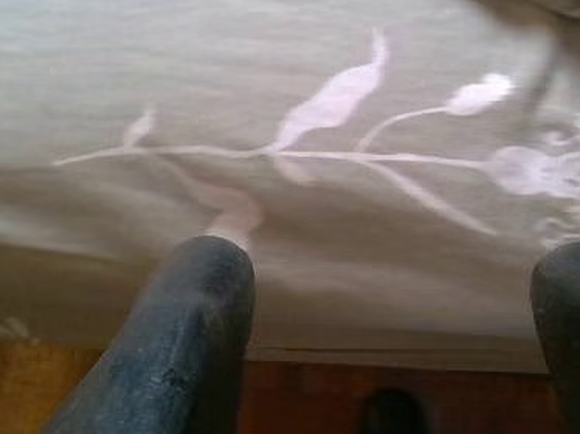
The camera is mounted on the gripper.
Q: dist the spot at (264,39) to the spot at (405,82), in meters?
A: Roughly 0.067m in a straight line.
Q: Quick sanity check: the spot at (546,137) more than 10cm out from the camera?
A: Yes.
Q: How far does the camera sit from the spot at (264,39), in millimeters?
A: 286mm, roughly.
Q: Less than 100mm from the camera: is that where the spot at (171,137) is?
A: No.
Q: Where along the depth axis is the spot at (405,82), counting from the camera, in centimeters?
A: Estimated at 27.3cm.
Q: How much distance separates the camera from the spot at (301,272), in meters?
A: Maybe 0.282m.
